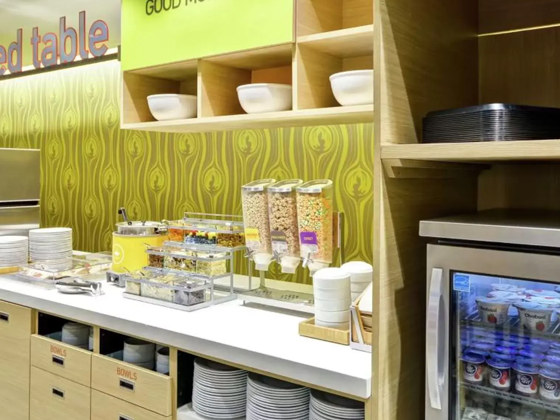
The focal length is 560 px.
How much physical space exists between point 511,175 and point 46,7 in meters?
2.93

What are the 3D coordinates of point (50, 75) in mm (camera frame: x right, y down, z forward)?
(-1595, -934, 3844)

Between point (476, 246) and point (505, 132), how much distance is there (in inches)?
9.8

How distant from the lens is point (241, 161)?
9.02ft

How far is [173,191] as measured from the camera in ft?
10.1

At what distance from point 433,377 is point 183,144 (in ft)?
6.78

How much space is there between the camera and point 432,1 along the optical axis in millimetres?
1450

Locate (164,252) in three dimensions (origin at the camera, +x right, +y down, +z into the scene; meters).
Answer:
(-0.47, 0.17, 2.30)

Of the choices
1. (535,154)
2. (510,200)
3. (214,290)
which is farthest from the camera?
(214,290)

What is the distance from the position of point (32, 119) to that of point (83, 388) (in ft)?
8.23

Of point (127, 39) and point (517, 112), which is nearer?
point (517, 112)

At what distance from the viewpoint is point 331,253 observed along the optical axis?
200 cm

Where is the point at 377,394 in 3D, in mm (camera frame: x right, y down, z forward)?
(231, 436, 1371)

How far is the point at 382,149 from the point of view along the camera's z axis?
1.29 m

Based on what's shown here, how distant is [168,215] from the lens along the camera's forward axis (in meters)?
3.13

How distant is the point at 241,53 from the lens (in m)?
2.04

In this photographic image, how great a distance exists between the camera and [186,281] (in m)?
2.19

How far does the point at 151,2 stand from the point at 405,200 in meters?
1.48

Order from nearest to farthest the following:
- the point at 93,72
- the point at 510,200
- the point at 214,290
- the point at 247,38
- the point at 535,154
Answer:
the point at 535,154, the point at 510,200, the point at 247,38, the point at 214,290, the point at 93,72

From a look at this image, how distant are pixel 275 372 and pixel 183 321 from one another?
1.54 feet

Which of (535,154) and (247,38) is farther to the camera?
(247,38)

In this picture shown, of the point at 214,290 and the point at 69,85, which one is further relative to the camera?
the point at 69,85

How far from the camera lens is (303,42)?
1.89 meters
